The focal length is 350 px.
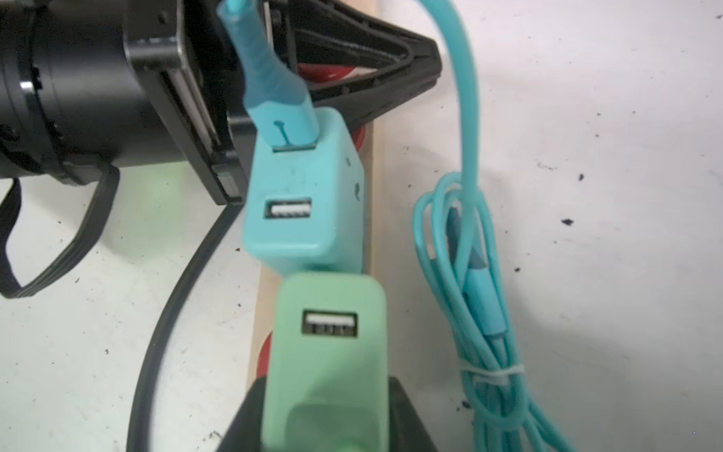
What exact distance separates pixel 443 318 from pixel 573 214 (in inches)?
2.63

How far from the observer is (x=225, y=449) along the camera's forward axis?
0.070 meters

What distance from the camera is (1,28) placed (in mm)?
89

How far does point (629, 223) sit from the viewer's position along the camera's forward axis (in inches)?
5.99

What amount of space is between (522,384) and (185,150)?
0.130 metres

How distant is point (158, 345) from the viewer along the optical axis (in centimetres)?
16.4

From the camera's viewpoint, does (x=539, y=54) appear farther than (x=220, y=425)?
Yes

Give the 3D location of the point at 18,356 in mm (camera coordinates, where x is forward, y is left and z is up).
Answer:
(175, 189, -67)

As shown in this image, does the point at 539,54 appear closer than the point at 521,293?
No

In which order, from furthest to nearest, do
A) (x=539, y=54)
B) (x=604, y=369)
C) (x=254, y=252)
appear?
1. (x=539, y=54)
2. (x=604, y=369)
3. (x=254, y=252)

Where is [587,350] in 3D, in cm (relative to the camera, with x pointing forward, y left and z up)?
(14.2, -8.0, -4.1)

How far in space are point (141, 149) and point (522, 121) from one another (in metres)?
0.165

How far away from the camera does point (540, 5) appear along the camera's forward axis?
0.625ft

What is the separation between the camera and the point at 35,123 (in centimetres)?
9.5

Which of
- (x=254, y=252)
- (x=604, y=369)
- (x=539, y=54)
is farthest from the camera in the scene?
(x=539, y=54)

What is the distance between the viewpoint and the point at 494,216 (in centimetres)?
16.1

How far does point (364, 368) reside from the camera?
0.245 ft

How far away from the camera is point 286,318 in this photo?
0.077 meters

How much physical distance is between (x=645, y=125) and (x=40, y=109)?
230 millimetres

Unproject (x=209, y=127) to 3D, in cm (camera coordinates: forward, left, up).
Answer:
(10.9, 5.1, 3.1)

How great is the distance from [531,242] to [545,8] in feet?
0.399

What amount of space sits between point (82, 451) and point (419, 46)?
22.8 centimetres

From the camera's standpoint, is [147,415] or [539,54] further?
[539,54]
